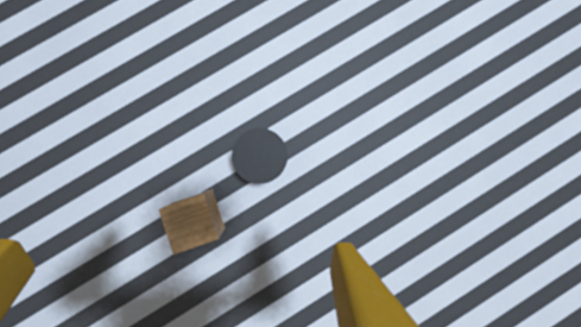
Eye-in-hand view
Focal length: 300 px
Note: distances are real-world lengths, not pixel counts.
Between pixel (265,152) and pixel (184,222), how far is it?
around 0.073 m
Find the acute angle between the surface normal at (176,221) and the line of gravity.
around 0 deg
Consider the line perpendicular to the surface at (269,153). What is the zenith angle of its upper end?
around 0 deg
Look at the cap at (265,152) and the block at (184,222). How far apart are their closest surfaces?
around 0.025 m
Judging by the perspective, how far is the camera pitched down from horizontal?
around 85 deg
